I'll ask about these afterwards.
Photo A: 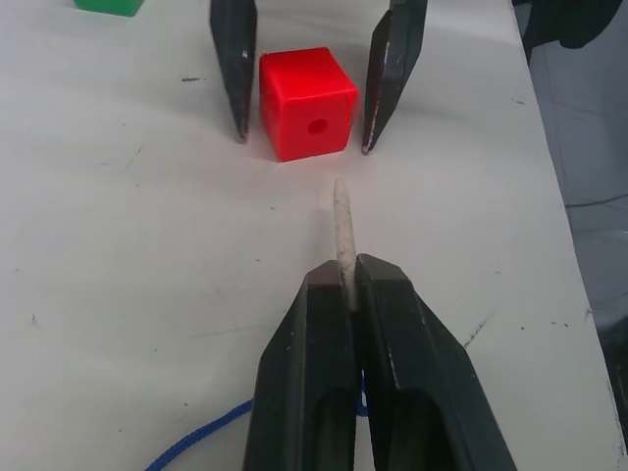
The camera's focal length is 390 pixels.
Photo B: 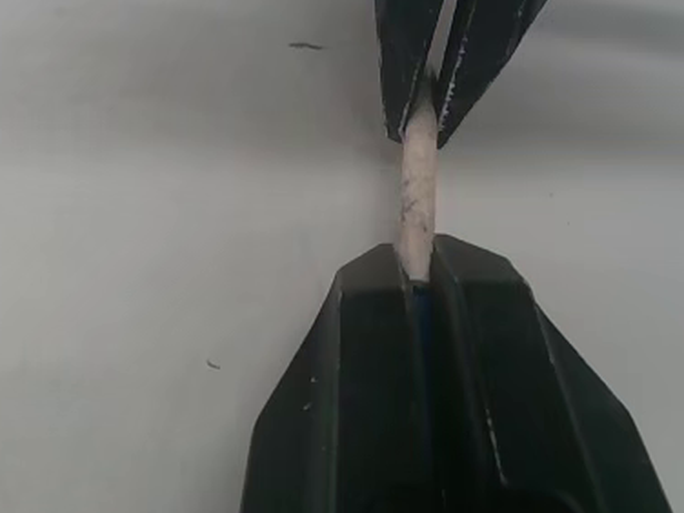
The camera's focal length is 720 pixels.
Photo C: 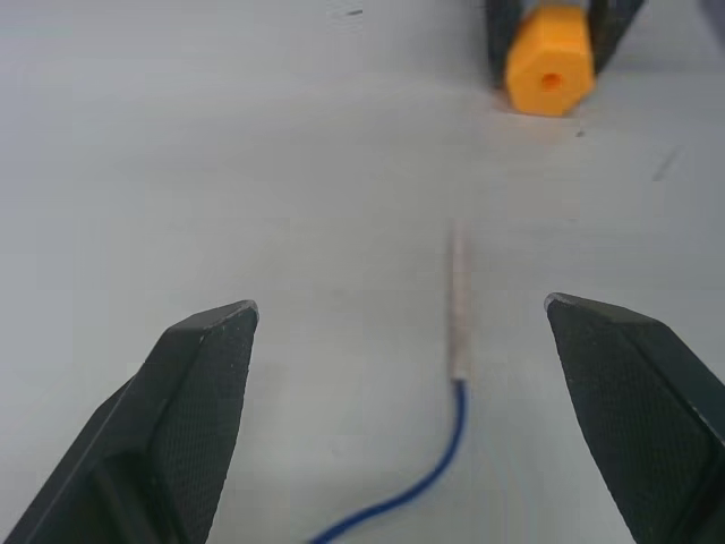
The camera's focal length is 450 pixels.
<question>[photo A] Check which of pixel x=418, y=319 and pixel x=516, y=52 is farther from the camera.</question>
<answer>I'd go with pixel x=516, y=52.</answer>
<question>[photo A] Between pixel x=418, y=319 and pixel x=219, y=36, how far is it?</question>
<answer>My estimate is 0.121 meters.</answer>
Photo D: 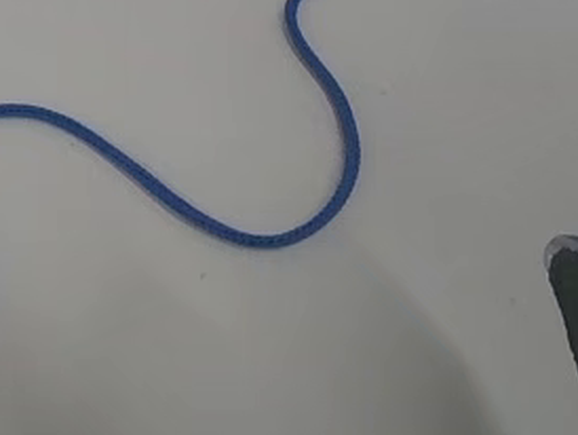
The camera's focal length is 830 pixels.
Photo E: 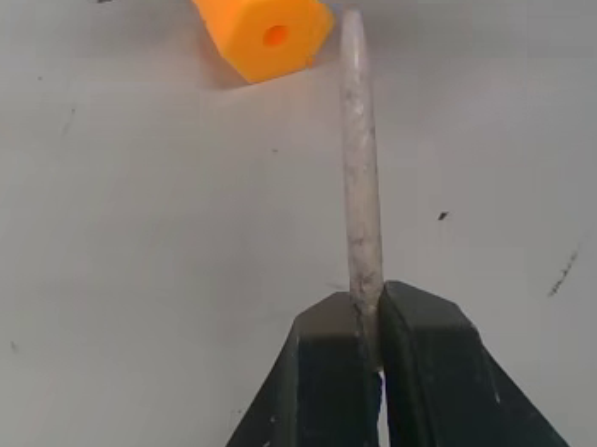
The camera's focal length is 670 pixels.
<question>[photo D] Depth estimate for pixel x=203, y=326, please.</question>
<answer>It's roughly 0.131 meters from the lens.</answer>
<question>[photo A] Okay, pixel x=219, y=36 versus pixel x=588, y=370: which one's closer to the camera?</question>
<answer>That's pixel x=588, y=370.</answer>
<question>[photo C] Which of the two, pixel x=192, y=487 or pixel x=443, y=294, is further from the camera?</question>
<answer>Probably pixel x=443, y=294.</answer>
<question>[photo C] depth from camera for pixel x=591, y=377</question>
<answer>Somewhere near 0.083 meters.</answer>
